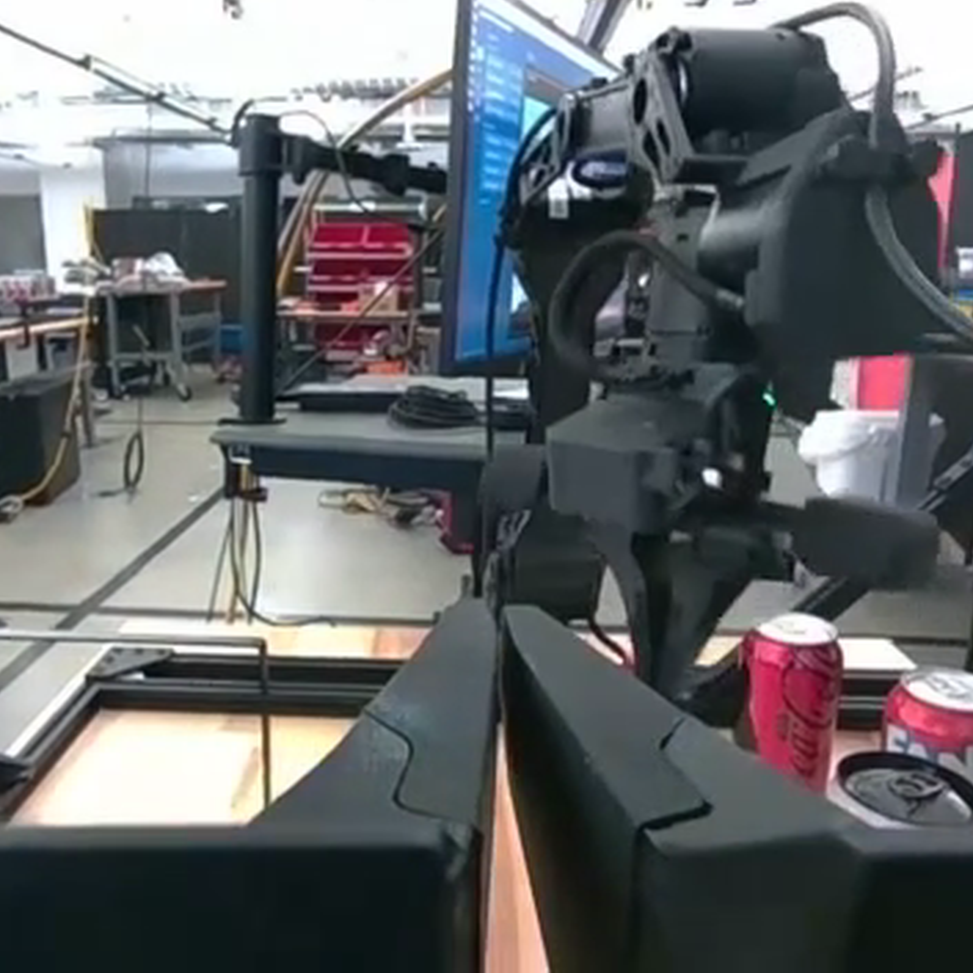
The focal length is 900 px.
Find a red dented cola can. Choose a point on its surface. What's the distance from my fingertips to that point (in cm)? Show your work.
Where the fingertips would meet: pixel (498, 641), depth ≈ 11.0 cm
Red dented cola can: pixel (789, 654), depth ≈ 58.2 cm
Ahead = object depth - fingertip depth = 58.2 - 11.0 = 47.2 cm
Right of the fingertips ≈ 23.4 cm
Down from the fingertips ≈ 9.2 cm
Distance = √(ahead² + right² + down²) = √(47.2² + 23.4² + 9.2²) = 53.5 cm
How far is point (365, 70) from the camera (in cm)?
470.3
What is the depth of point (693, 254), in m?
0.352
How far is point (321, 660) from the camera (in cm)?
79.4
